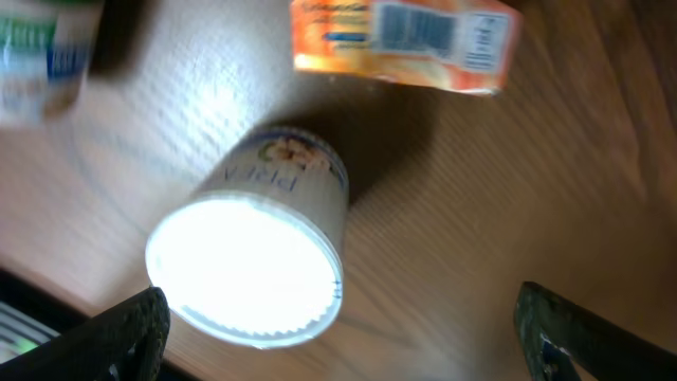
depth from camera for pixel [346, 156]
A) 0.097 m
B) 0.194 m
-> B
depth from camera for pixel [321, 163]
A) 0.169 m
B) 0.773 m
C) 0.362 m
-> A
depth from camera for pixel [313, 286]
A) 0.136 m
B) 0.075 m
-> A
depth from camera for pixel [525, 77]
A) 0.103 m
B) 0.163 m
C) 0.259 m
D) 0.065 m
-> B
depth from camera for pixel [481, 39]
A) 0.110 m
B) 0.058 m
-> A
